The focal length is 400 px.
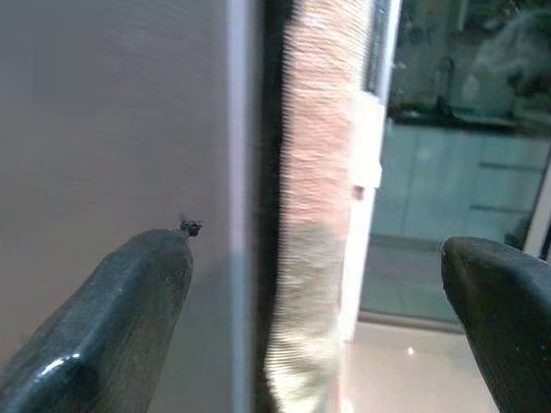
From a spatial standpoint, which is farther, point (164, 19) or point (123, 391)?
point (164, 19)

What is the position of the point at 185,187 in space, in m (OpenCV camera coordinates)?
(-0.035, -0.007, 0.154)

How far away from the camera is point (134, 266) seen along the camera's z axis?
0.073 meters

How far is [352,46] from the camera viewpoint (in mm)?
137

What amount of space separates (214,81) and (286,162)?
3.8 cm

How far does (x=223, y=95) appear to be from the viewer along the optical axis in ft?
0.460

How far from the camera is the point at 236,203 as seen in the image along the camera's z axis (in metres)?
0.154

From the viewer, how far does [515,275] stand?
0.233 ft

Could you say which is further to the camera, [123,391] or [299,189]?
[299,189]

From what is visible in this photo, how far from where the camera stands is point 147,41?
13.5cm

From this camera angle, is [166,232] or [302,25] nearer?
[166,232]

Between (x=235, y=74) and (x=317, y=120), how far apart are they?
33mm

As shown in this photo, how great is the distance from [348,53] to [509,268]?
94 mm

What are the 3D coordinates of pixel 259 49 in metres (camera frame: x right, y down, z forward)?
(-0.005, -0.053, 0.133)

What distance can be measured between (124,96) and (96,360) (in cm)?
10.9

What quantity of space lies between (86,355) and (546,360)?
7.0cm

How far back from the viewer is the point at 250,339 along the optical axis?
0.178m

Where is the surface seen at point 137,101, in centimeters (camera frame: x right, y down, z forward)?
(-5.0, -3.8, 14.4)

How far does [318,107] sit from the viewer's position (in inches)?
5.52

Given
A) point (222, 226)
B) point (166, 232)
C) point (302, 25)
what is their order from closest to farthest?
point (166, 232) → point (302, 25) → point (222, 226)

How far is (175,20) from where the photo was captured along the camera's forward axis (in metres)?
0.131

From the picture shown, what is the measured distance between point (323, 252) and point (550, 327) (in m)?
0.106

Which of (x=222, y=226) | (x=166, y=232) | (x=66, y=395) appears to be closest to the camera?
(x=66, y=395)
